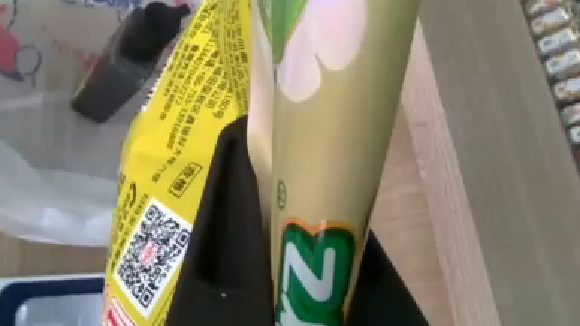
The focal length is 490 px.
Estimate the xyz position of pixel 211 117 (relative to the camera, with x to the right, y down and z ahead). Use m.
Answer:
(-0.025, -0.014, 0.151)

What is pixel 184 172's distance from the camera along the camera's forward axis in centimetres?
14.4

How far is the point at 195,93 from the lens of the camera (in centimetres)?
16.0

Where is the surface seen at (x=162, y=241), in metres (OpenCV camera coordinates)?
(-0.037, 0.023, 0.138)

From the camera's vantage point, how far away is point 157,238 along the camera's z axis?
0.455ft

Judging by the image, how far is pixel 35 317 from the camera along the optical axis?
343 mm

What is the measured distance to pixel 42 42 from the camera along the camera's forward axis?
41.5cm

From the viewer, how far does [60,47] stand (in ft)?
1.395

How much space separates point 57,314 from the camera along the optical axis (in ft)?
1.163

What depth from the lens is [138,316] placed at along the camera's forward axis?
0.132 meters

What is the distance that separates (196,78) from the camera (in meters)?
0.162

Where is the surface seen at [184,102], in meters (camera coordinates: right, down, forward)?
(-0.035, -0.020, 0.161)
